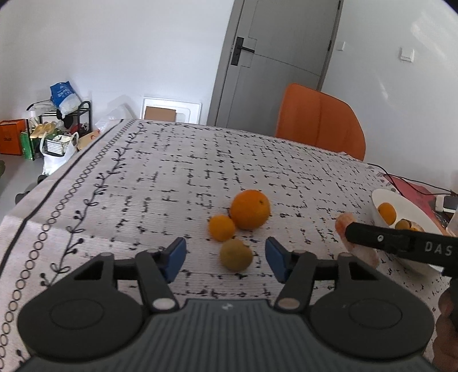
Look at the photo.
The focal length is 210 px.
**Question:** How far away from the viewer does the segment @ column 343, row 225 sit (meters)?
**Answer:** 0.177 m

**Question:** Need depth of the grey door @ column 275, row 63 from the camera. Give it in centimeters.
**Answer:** 141.8 cm

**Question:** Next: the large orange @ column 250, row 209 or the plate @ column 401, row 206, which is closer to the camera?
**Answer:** the large orange

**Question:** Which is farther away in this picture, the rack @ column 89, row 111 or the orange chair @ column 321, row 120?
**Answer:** the rack

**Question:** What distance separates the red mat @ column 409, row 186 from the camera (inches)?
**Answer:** 21.9 in

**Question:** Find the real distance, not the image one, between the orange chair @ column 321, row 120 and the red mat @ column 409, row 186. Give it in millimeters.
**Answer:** 447 mm

